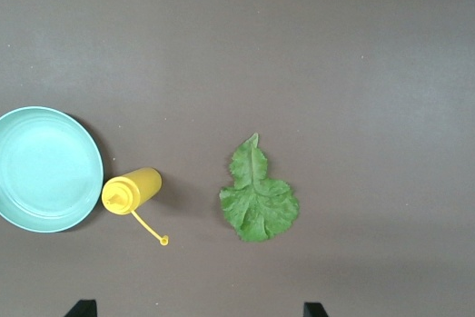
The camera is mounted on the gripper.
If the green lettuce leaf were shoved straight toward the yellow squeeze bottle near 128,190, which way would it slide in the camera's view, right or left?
Left
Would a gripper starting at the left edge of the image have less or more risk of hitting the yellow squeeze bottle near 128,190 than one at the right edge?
More
